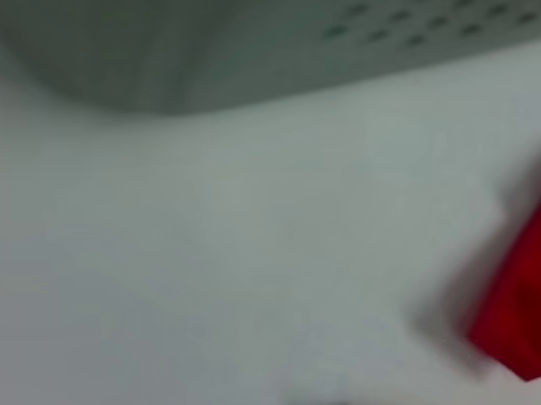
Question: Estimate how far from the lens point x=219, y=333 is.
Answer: 20.4 centimetres

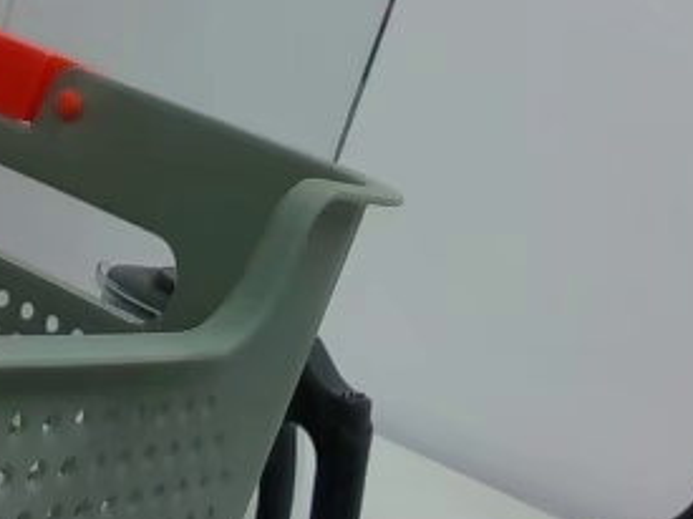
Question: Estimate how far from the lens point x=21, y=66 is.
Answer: 45.6 centimetres

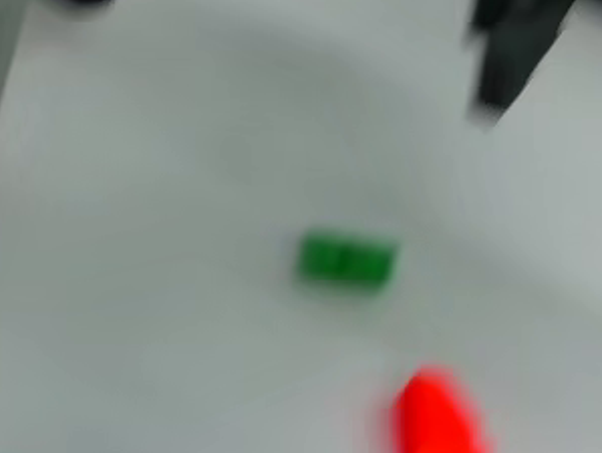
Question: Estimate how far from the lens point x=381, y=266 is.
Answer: 42.5 centimetres

